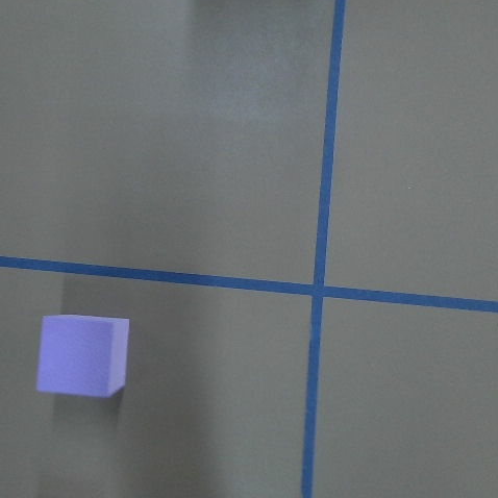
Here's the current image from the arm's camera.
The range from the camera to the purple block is 401 mm.
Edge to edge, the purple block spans 78 mm.
